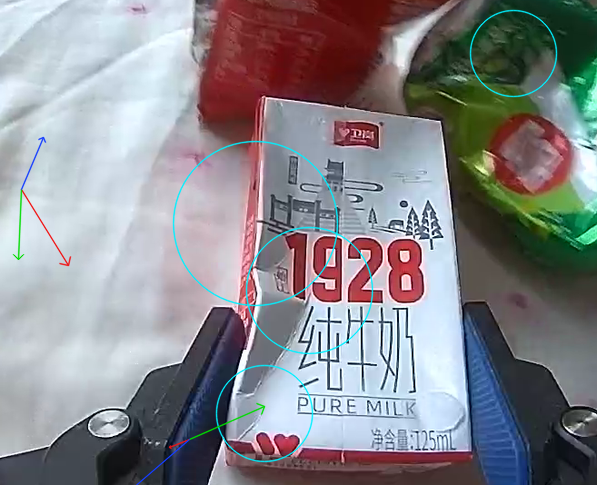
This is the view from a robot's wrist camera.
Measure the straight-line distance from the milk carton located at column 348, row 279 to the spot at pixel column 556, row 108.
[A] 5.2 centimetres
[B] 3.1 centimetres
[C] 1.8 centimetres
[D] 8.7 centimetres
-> D
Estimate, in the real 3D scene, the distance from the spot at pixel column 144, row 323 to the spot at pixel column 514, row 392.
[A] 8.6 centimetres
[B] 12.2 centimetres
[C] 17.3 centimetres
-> A
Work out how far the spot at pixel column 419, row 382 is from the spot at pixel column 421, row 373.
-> 0.2 centimetres.
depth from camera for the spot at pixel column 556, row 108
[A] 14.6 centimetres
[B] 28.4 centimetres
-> A
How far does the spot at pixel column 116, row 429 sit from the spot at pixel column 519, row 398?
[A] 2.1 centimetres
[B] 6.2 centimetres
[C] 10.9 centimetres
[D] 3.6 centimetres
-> B
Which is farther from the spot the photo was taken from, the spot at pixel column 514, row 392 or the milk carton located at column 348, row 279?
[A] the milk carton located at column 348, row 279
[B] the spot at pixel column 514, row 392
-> A
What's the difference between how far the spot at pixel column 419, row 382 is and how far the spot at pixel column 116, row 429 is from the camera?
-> 2.3 centimetres.
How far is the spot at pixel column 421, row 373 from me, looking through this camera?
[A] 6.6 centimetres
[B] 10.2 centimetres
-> B
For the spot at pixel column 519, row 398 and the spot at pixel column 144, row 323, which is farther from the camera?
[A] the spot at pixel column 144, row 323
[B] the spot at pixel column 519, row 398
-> A
